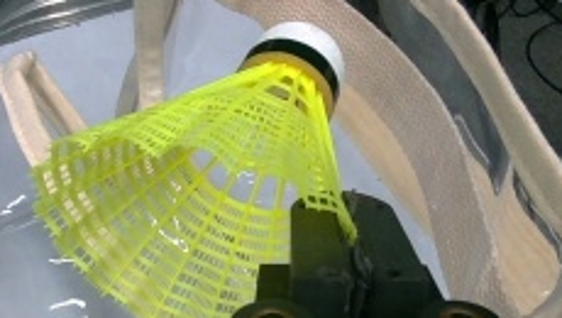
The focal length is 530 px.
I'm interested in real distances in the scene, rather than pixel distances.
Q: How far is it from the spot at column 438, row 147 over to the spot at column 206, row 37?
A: roughly 25.5 centimeters
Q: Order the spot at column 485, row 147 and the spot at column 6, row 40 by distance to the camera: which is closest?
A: That would be the spot at column 485, row 147.
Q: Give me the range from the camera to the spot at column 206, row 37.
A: That's 39.2 centimeters.
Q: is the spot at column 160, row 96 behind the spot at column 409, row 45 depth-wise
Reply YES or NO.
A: YES
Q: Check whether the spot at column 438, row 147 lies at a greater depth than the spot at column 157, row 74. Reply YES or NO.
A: NO
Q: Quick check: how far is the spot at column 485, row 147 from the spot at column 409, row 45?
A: Estimated: 4.7 centimeters.
